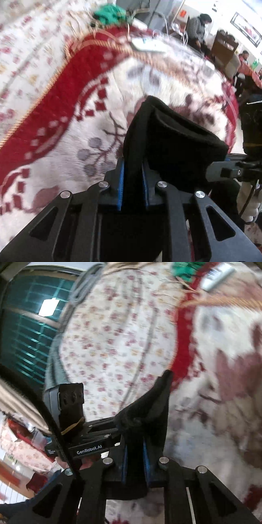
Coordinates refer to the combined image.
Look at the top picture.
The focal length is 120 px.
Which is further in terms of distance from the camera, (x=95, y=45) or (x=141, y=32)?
(x=141, y=32)

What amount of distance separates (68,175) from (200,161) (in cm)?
18.7

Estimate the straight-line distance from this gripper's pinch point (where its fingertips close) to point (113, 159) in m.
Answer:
0.09

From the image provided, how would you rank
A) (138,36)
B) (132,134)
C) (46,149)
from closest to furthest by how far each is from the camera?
(132,134), (46,149), (138,36)

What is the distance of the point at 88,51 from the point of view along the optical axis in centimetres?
24.4

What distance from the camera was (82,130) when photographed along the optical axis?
0.24m

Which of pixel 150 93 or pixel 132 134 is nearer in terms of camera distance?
pixel 132 134

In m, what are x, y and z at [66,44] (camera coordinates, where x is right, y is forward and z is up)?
(-0.179, 0.248, 0.243)

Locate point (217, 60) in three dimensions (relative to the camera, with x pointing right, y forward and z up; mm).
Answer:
(1343, 1328, 1094)

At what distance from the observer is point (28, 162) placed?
6.50 inches

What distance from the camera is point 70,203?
6.2cm

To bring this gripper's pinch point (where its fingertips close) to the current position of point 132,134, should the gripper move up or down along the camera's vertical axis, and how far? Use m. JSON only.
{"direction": "up", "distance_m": 0.032}

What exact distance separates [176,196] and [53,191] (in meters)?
0.18

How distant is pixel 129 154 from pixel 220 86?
1.242 feet

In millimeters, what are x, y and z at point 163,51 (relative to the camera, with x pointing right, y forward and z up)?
(92, 293, 228)

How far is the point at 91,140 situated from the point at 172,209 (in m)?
0.20

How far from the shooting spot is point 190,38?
1.50 m

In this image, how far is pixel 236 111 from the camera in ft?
0.89

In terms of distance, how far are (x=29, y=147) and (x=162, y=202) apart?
251 millimetres

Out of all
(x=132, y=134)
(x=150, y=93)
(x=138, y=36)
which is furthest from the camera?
(x=138, y=36)

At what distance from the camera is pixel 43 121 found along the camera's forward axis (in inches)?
9.00

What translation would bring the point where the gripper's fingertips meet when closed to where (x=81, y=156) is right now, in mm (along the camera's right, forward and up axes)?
(-86, 70, -8)

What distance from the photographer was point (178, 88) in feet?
0.78

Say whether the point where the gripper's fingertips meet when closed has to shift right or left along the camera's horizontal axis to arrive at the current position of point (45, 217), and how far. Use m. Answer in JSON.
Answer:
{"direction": "left", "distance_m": 0.050}

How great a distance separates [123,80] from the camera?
248 millimetres

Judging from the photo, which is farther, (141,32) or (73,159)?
(141,32)

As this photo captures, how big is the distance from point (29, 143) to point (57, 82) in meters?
0.17
